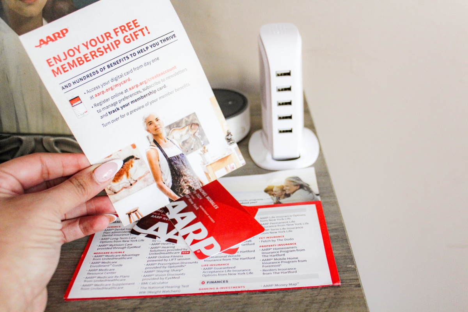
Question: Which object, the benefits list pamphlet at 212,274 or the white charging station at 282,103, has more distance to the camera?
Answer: The white charging station.

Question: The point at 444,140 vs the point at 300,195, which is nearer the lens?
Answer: The point at 300,195.

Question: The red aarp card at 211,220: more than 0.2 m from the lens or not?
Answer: Yes.

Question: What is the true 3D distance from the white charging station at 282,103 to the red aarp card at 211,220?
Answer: 0.135 m.

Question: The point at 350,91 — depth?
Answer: 0.518 m.

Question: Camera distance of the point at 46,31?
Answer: 0.308 m.

